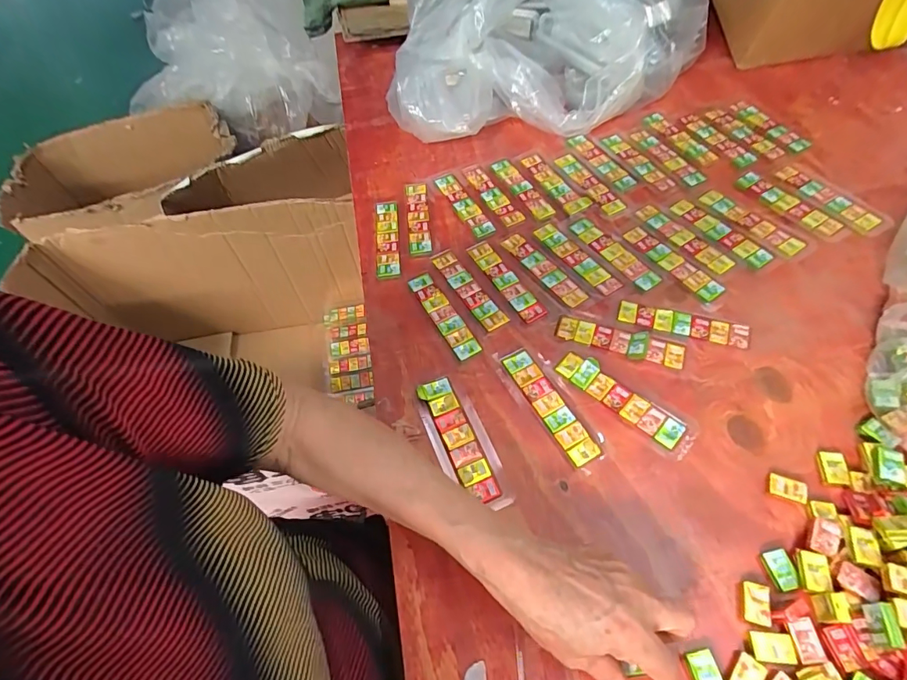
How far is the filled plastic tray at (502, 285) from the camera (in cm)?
49.9
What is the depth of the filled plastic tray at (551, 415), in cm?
41.7
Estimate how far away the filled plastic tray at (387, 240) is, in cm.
54.6
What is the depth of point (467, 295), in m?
0.49
